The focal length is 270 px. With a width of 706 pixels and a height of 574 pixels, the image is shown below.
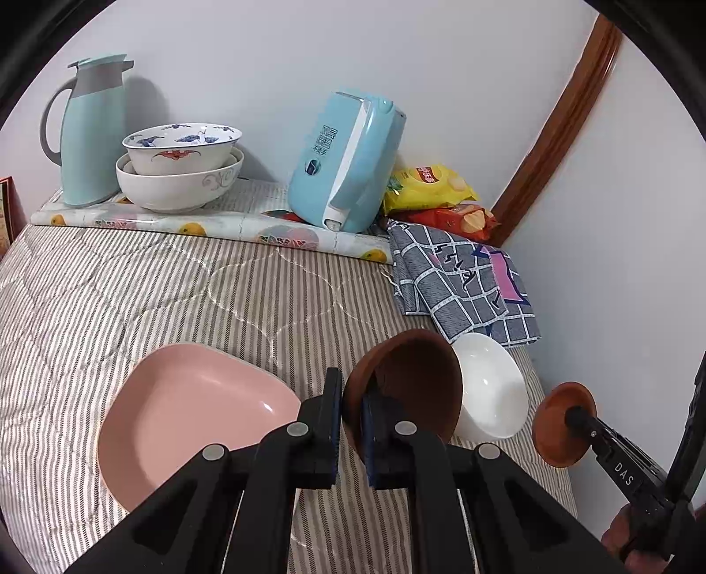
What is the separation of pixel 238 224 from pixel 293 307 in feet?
0.418

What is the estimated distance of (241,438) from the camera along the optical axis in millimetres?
177

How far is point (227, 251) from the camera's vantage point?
0.304 meters

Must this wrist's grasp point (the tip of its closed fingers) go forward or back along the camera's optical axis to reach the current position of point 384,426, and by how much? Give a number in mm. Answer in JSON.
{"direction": "back", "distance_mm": 50}

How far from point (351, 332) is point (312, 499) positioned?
0.573ft

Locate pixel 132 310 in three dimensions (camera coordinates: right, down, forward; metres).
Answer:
(-0.218, 0.003, 0.209)

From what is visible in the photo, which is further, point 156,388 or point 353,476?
point 353,476

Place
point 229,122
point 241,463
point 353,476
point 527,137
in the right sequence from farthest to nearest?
point 527,137
point 229,122
point 353,476
point 241,463

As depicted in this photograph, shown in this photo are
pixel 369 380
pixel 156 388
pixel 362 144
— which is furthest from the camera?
pixel 362 144

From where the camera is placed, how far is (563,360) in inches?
16.65

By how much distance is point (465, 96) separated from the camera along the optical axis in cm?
36.5

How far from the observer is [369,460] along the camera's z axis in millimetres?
71

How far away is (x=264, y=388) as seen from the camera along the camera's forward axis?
193mm

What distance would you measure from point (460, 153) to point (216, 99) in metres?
0.476

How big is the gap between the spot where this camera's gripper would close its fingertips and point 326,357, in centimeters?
13.5

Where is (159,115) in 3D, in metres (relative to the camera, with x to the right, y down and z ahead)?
(-0.323, -0.328, 0.287)

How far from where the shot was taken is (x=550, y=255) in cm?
46.9

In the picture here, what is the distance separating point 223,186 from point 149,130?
0.192 meters

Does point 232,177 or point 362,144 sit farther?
point 232,177

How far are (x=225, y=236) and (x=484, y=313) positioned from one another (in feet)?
1.210

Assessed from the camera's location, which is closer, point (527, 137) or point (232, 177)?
point (232, 177)

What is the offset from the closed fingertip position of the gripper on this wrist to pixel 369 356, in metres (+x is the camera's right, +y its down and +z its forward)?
(0.009, -0.015, -0.020)

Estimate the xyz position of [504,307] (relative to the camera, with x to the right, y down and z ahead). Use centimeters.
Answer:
(24.7, 0.1, 38.2)

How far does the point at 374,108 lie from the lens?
238 mm

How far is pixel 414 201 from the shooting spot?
1.374ft

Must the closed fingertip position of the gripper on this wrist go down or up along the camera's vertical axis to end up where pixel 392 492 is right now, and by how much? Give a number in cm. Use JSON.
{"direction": "down", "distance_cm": 12.8}

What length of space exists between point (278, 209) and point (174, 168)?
0.597 ft
